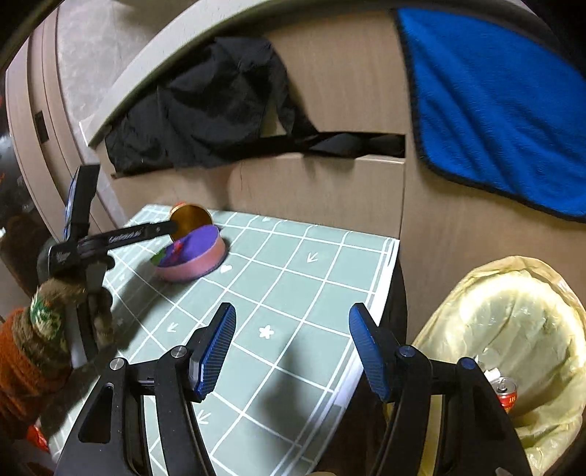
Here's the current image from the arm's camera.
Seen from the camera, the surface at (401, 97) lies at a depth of 6.0 inches.
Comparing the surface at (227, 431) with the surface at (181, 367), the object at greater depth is the surface at (227, 431).
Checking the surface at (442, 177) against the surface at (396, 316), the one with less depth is the surface at (442, 177).
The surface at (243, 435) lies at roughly 4.9 inches from the camera.
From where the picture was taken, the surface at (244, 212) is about 14.3 inches away.
